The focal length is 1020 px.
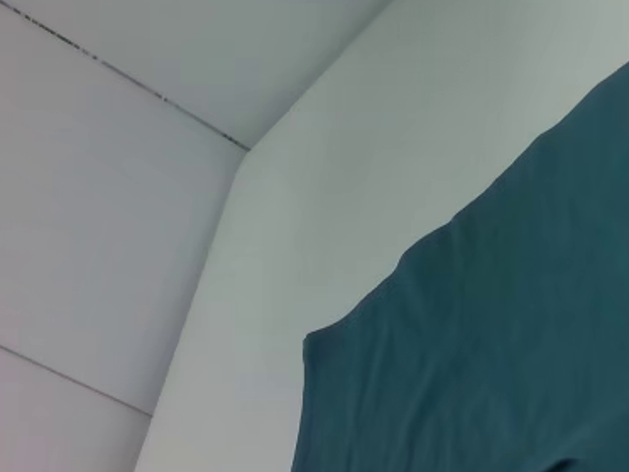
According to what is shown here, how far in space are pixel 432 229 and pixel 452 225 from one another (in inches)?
1.44

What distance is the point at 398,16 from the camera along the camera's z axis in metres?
1.080

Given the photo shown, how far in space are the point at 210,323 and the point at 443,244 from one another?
470 mm

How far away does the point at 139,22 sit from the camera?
1.184m

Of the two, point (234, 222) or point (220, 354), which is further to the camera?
point (234, 222)

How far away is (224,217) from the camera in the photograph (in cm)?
129.3

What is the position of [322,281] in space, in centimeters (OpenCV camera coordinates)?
(0.6, 3.9, 87.1)

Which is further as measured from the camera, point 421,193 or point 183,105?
point 183,105

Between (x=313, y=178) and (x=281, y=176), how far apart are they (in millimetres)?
119

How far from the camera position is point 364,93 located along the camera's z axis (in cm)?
104.1

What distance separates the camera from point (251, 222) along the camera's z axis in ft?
3.880

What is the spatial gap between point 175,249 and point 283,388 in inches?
17.47

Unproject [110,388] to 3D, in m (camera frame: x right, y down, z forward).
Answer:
(-0.217, 0.163, 1.135)

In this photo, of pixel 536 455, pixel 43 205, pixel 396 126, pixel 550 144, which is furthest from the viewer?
pixel 43 205

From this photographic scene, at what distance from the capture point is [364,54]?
1.116 m

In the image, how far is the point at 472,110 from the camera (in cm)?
77.0

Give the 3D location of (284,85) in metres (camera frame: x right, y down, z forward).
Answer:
(-0.036, -0.181, 1.233)

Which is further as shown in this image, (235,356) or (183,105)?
(183,105)

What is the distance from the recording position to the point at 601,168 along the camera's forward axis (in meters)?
0.559

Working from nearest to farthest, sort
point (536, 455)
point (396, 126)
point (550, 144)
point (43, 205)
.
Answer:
point (536, 455) → point (550, 144) → point (396, 126) → point (43, 205)

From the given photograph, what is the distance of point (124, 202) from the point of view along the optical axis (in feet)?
3.993

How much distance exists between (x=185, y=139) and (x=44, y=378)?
0.348m

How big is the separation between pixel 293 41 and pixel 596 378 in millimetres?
778
